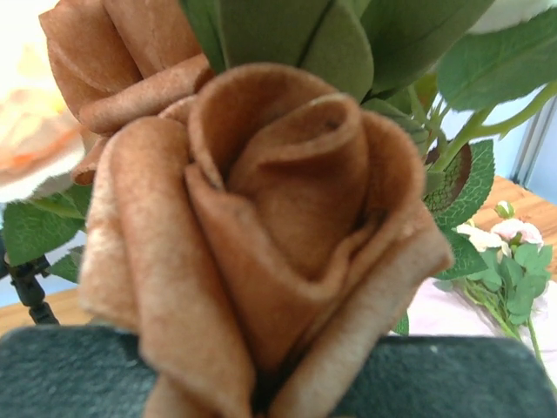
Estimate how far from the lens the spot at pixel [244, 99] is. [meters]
0.070

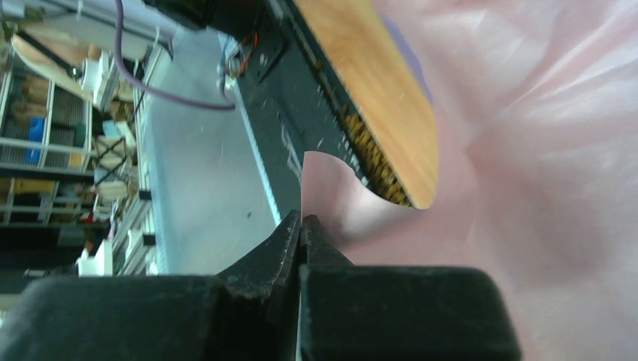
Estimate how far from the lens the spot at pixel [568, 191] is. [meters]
0.170

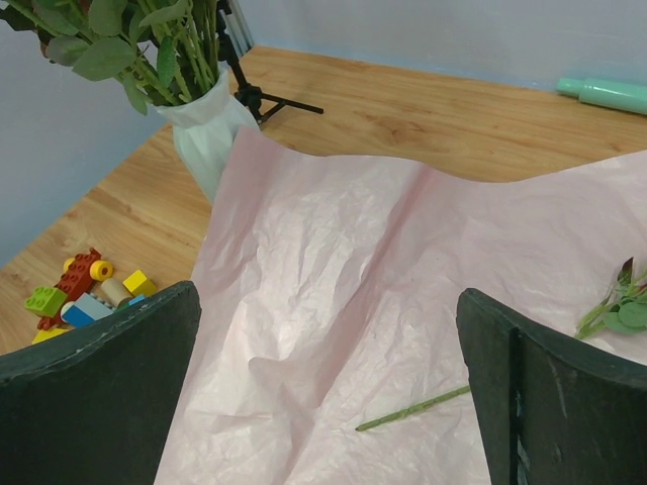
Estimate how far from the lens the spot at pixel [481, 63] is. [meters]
0.651

